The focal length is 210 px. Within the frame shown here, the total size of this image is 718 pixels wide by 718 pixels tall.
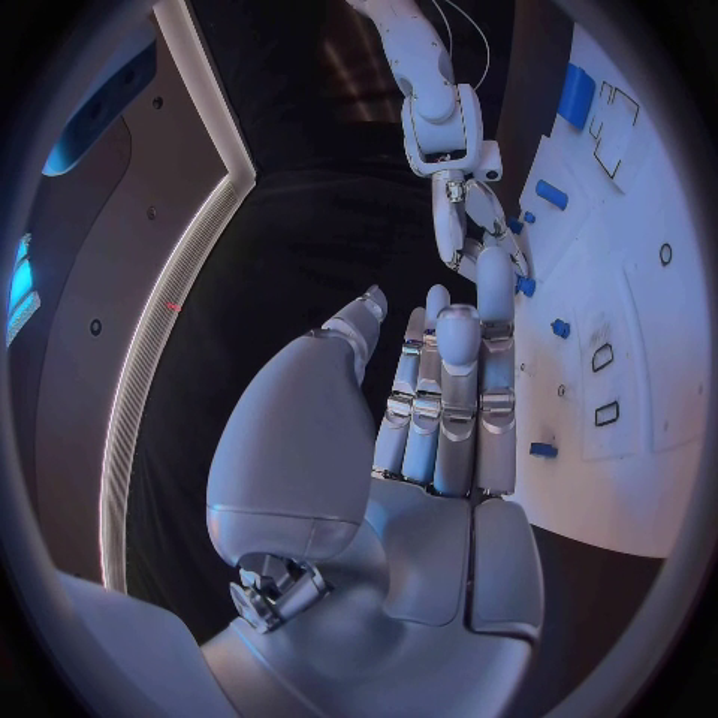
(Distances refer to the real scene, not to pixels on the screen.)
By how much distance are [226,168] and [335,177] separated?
2.895 feet

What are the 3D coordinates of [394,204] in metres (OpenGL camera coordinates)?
(0.160, 0.615, -0.874)

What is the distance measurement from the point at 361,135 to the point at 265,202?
70.6 centimetres

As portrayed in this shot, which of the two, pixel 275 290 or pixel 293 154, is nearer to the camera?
pixel 275 290

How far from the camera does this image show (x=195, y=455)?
70.7 cm

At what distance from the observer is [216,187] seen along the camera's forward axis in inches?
39.98

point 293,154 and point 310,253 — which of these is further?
point 293,154

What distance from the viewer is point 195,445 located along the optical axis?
2.362ft

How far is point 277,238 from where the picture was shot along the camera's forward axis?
0.95 meters

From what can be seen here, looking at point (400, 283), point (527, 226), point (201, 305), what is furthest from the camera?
point (201, 305)

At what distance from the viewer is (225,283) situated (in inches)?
37.27

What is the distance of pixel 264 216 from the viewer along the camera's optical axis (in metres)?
1.05

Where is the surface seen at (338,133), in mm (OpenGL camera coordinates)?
(-143, 1140, -959)

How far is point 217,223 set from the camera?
1.07 m

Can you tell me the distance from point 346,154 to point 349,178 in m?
0.21

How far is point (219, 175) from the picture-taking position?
1011 mm

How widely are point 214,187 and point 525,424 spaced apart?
182.3 cm

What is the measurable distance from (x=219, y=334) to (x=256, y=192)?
0.95m

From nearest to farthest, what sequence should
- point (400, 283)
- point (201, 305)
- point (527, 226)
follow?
point (527, 226), point (400, 283), point (201, 305)

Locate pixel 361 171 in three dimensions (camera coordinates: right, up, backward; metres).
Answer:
(-0.002, 0.902, -1.003)

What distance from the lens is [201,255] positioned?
102.1cm

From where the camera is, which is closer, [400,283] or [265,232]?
[400,283]

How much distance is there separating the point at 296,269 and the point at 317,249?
0.411ft
